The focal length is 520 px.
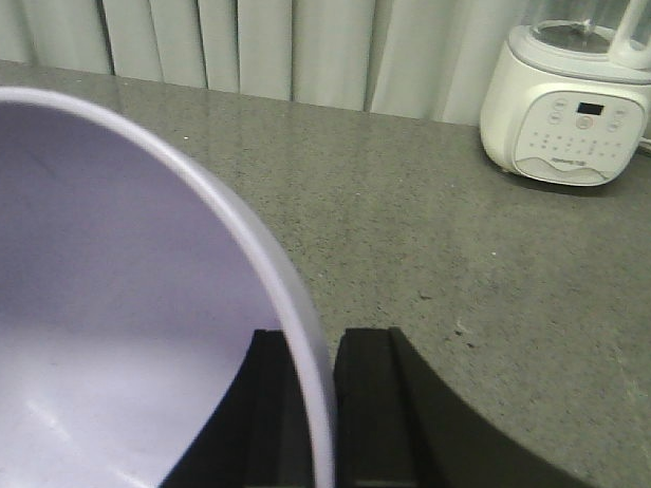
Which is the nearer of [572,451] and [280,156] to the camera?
[572,451]

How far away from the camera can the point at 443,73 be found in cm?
85.8

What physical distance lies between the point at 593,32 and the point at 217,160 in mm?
546

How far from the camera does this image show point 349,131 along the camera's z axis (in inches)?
33.50

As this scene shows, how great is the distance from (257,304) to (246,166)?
0.636 m

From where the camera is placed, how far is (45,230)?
14.1cm

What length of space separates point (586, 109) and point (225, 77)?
0.582 m

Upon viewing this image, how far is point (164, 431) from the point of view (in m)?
0.153

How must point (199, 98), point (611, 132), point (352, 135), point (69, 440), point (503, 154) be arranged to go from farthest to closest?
point (199, 98), point (352, 135), point (503, 154), point (611, 132), point (69, 440)

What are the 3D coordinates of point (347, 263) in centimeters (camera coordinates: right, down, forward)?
(2.5, 2.3, 59.9)

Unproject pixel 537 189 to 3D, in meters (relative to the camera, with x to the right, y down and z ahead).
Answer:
(0.301, -0.078, 0.746)

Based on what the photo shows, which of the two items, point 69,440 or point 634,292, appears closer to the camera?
point 69,440

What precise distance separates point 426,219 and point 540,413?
28.3cm

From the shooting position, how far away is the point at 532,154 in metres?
0.705

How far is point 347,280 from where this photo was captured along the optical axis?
57.8cm

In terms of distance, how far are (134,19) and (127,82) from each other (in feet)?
0.367

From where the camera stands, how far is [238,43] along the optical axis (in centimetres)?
87.9

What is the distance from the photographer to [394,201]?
0.703 meters

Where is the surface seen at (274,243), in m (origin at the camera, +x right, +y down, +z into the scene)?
(-0.009, 0.000, 0.092)

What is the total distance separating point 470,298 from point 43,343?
478 mm

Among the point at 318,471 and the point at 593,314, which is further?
the point at 593,314

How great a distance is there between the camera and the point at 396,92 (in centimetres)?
88.0

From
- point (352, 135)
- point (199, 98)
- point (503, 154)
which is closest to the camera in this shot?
point (503, 154)
